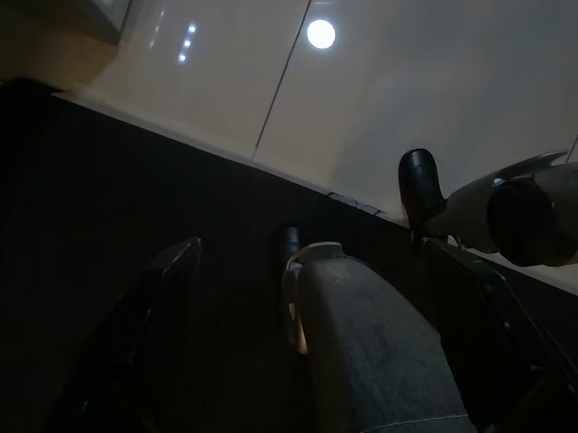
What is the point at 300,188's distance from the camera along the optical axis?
2.113 feet

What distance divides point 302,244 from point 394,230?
175mm

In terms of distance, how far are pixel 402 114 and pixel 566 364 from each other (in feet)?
2.111

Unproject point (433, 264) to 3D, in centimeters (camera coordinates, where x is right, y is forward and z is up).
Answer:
(4.0, 10.1, -1.3)

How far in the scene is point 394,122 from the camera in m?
0.654

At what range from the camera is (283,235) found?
0.628 meters

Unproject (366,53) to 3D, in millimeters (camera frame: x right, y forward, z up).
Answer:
(135, 635, 282)

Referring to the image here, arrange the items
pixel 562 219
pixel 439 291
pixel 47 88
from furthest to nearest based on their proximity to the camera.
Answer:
pixel 47 88 → pixel 562 219 → pixel 439 291

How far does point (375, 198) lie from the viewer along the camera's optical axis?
669 millimetres

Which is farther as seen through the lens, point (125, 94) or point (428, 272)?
point (125, 94)

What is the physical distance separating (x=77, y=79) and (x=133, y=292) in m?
0.645

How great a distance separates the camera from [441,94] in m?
0.653

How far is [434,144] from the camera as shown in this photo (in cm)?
66.6

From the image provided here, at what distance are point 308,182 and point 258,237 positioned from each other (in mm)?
131

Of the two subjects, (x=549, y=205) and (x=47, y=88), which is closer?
(x=549, y=205)

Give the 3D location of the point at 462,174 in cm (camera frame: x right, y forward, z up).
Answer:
(32.2, 68.0, 7.9)

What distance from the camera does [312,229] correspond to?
65.1 centimetres

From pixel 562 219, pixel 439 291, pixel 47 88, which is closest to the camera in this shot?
pixel 439 291

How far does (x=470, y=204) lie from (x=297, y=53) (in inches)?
14.90

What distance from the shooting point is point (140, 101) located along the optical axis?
23.91 inches

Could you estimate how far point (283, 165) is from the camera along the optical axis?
0.647 metres

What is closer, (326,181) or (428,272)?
(428,272)
